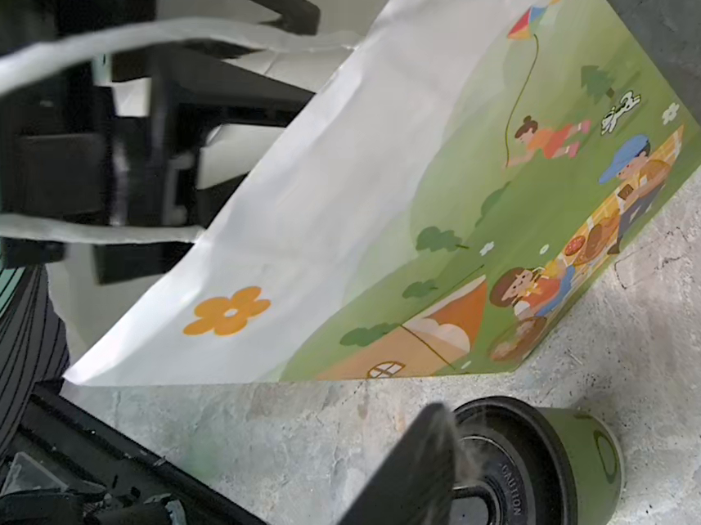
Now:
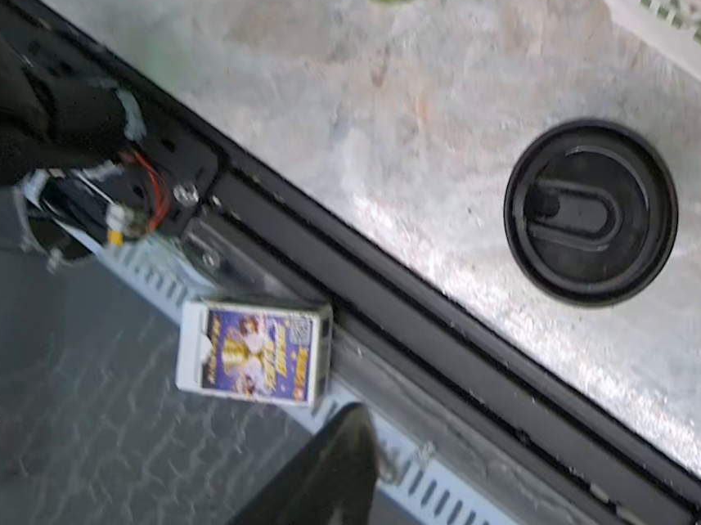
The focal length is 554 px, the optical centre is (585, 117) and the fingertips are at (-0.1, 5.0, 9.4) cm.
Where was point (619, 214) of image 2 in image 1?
[499, 509]
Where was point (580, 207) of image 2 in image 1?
[463, 509]
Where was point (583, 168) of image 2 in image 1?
[470, 461]
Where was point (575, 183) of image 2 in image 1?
[457, 481]
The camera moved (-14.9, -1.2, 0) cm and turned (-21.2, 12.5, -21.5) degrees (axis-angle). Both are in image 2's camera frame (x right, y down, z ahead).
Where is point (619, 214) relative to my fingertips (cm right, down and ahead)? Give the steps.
Same point in image 1: (499, 509)
Lens distortion: small
Corrected for the turn = (499, 509) rotated by (21.2, -12.5, 21.5) degrees = (300, 205)
Parallax in x = 300 - 619 = -319 px
Pixels from centre = 300 - 585 = -285 px
Depth = (focal length * move right - pixels from centre * move ahead) / parallax = (554 * (-14.9) - (-285) * 0) / (-319) = (-8254.6 - 0) / (-319) = -8254.6 / (-319) = 25.9 cm
Right of the camera: about 1.6 cm
Down from the camera: about 4.2 cm
Offset = (right, down, depth) - fingertips = (1.6, 4.2, 25.9) - (-0.1, 5.0, 9.4) = (1.7, -0.8, 16.5) cm
Between the fingers? no
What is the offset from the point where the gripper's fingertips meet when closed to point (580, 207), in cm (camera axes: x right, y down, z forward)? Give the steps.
Same point in image 1: (463, 509)
Lens distortion: small
Corrected for the turn = (463, 509) rotated by (21.2, -12.5, 21.5) degrees = (265, 196)
Parallax in x = 265 - 580 = -315 px
Pixels from centre = 265 - 585 = -320 px
Depth = (focal length * move right - pixels from centre * move ahead) / parallax = (554 * (-14.9) - (-320) * 0) / (-315) = (-8254.6 - 0) / (-315) = -8254.6 / (-315) = 26.2 cm
Right of the camera: about -0.3 cm
Down from the camera: about 4.0 cm
Offset = (right, down, depth) - fingertips = (-0.3, 4.0, 26.2) - (-0.1, 5.0, 9.4) = (-0.2, -1.0, 16.8) cm
Between the fingers? no
